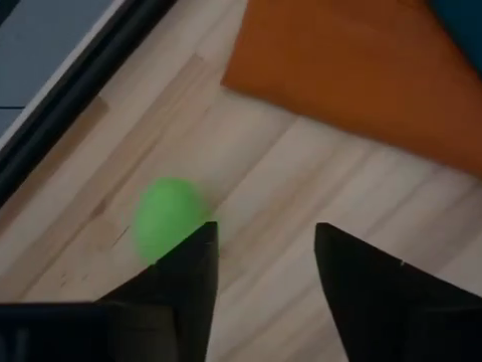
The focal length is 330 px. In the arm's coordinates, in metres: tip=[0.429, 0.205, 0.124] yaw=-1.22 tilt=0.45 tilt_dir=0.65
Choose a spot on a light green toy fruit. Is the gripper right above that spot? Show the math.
Light green toy fruit: pixel (172, 211)
Going straight down, the gripper lands at: (277, 223)
Offset right in the picture ≈ -0.078 m
Offset up in the picture ≈ 0.010 m
Picture right, in the arm's axes = (cos(yaw), sin(yaw)) = (cos(-1.22), sin(-1.22)) = (0.344, -0.939)
Picture up, in the arm's axes = (-sin(yaw), cos(yaw)) = (0.939, 0.344)
Move = offset right × picture right + offset up × picture up = -0.078 × (0.344, -0.939) + 0.010 × (0.939, 0.344) = (-0.017, 0.077) m
New position = tip + move = (0.429, 0.205) + (-0.017, 0.077) = (0.412, 0.282) m
Distance to move = √((-0.017)² + 0.077²) = 0.079 m
Lined up (within 0.02 m)? 0.079 ≥ 0.02, so no
